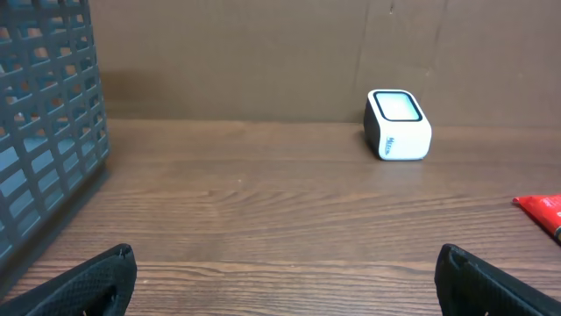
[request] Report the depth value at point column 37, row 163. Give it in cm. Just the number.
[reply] 27.6
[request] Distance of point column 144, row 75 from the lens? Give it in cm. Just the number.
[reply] 58.8
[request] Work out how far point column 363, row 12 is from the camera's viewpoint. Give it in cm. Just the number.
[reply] 52.4
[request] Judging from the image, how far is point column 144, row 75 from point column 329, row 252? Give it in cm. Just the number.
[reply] 51.8
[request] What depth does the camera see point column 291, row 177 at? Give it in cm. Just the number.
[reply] 42.9
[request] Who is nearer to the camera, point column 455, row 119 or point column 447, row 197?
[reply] point column 447, row 197
